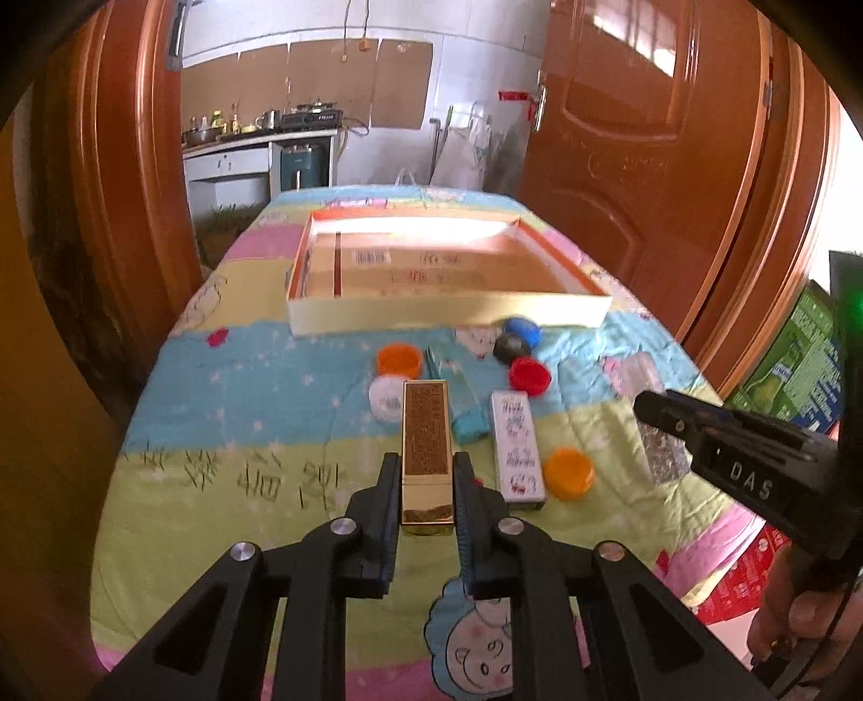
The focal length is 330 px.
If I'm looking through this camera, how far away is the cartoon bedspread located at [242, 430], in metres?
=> 0.176 m.
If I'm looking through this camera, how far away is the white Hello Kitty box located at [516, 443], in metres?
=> 0.185 m.
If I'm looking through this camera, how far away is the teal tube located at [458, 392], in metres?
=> 0.210 m.
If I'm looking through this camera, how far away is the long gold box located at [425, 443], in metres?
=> 0.116 m.
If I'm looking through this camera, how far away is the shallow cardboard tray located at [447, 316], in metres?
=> 0.264 m.
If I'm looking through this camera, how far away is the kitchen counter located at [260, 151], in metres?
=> 1.211 m.
